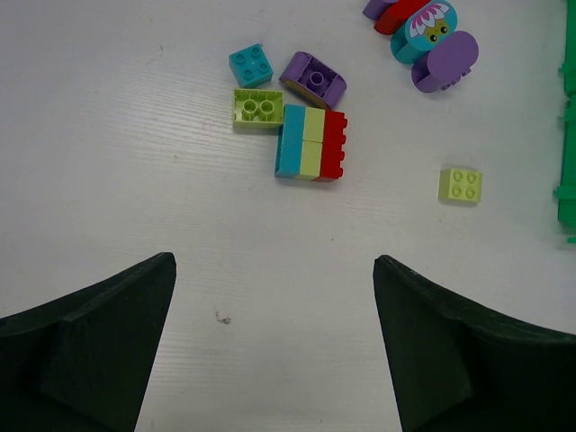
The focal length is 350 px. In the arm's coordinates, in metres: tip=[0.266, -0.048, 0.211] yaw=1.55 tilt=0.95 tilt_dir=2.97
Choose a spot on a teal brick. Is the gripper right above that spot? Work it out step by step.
Teal brick: at (252, 65)
Spot straight below the gripper: (239, 249)
Offset right in the picture ≈ 0.008 m
Offset up in the picture ≈ 0.172 m
Picture right, in the arm's axes = (cos(yaw), sin(yaw)) = (cos(1.55), sin(1.55)) = (0.021, 1.000)
Picture up, in the arm's axes = (-sin(yaw), cos(yaw)) = (-1.000, 0.021)
Move = offset right × picture right + offset up × picture up = 0.008 × (0.021, 1.000) + 0.172 × (-1.000, 0.021) = (-0.172, 0.012) m
Goal = tip + move = (0.266, -0.048) + (-0.172, 0.012) = (0.094, -0.036) m
Length of the move = √((-0.172)² + 0.012²) = 0.172 m
Lined up (within 0.02 m)? 0.172 ≥ 0.02, so no
